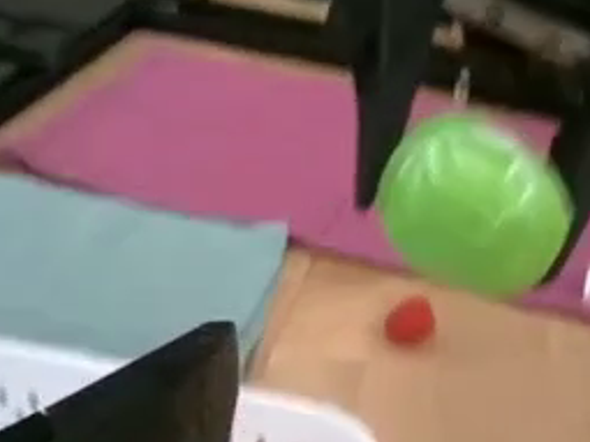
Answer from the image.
In reality, the green ball at 470,200 is 48 millimeters wide.
